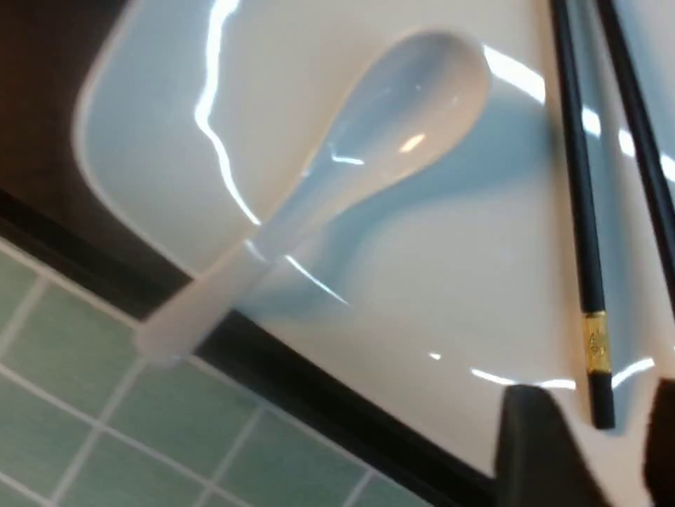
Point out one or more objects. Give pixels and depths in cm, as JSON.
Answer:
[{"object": "spoon", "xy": [396, 120], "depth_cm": 21.2}]

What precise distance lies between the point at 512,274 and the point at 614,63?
0.263 feet

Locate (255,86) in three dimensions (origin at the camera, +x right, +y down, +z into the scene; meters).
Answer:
(-0.029, -0.060, 0.232)

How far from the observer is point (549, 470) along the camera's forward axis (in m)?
0.08

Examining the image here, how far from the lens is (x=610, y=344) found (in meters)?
0.22

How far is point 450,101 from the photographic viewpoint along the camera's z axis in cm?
20.4

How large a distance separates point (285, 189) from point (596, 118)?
11.2 centimetres

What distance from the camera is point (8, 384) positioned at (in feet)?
0.84

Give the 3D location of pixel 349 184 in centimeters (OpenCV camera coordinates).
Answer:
(0.4, -2.3, 21.8)

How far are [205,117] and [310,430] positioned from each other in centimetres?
12.3

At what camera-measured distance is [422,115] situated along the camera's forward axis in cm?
20.9

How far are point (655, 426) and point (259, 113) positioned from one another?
16.9cm

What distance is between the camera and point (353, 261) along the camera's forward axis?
0.23 meters

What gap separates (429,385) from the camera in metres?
0.22

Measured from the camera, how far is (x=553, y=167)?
0.22 metres
